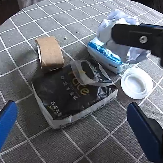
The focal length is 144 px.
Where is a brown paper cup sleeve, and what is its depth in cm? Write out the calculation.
Position in the image: (49, 53)
Opposite edges: (38, 55), (61, 51)
Size in pixels = √((61 - 38)² + (55 - 51)²) = 23 px
Physical size ≈ 2.3 cm
Depth = focal length × physical size / size in pixels = 144 × 2.3 / 23 = 14.4 cm
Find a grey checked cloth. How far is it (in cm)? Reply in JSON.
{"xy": [95, 153], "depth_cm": 11.0}
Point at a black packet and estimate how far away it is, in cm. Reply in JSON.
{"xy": [74, 92], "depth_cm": 12.9}
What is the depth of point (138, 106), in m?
0.096
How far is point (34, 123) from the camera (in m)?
0.126
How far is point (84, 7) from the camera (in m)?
0.284
